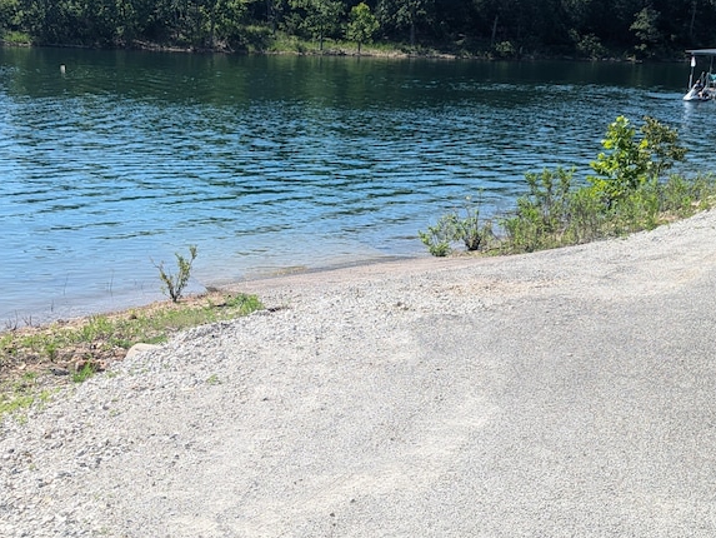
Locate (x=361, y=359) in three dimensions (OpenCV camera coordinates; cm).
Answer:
(4, 100, 895)

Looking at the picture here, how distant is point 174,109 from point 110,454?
43.1 meters

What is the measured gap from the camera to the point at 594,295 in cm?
1097

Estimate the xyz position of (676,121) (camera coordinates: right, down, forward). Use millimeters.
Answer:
(19043, -8775, 48505)

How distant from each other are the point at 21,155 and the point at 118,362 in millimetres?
24280

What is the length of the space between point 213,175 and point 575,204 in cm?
1464

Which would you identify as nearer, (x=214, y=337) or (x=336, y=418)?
(x=336, y=418)

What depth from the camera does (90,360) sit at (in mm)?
9988

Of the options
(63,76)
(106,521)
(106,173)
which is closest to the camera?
(106,521)

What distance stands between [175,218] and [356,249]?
578cm

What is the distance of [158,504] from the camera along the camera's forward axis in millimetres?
6089

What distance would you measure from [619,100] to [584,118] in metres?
13.0

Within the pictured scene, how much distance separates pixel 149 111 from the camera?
46.3 m

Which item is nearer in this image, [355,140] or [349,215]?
[349,215]

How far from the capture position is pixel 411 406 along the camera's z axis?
7640mm

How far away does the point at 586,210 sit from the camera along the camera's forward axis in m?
17.8

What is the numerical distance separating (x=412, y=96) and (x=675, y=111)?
712 inches

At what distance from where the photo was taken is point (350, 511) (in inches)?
232

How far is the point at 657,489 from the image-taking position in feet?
19.9

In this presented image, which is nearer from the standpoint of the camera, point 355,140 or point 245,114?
point 355,140

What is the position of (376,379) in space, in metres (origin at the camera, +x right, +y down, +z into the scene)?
(0.19, 1.14, 8.34)

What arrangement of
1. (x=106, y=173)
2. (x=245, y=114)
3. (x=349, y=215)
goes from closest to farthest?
(x=349, y=215)
(x=106, y=173)
(x=245, y=114)

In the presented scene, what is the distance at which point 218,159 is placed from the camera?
3216 centimetres
